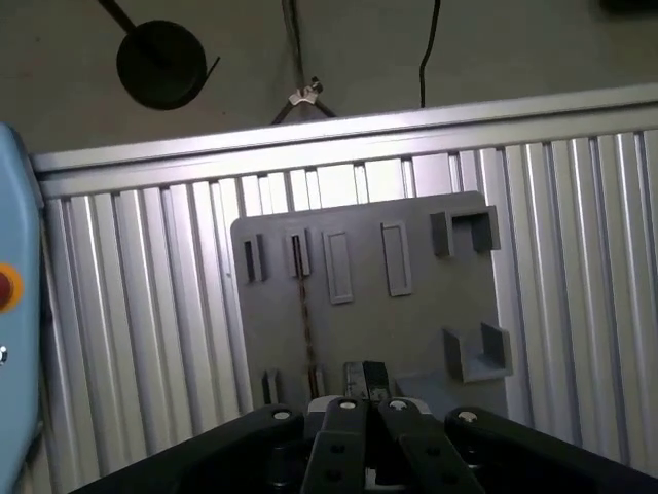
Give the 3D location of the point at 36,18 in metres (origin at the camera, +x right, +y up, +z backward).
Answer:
(-0.814, 0.647, -1.118)

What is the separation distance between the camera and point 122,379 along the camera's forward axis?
1.081 ft

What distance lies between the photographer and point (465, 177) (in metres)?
0.34

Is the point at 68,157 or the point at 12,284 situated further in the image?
the point at 68,157

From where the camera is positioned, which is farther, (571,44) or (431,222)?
(571,44)

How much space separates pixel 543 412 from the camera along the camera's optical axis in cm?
34.2

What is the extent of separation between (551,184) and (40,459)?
0.48 m

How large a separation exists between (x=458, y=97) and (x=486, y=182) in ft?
3.06

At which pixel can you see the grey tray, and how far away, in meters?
[411,341], 0.329 meters

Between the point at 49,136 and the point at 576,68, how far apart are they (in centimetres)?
150.7

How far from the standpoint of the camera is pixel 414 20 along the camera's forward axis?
44.96 inches

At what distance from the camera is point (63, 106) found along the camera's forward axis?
111.7cm

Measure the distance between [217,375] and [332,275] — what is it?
12.7 centimetres

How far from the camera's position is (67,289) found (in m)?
0.33

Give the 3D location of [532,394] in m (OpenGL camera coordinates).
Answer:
(0.171, -0.121, -0.341)

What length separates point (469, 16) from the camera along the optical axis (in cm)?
114.9

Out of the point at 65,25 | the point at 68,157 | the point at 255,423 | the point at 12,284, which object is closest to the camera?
the point at 255,423

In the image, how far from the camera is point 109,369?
0.33 m
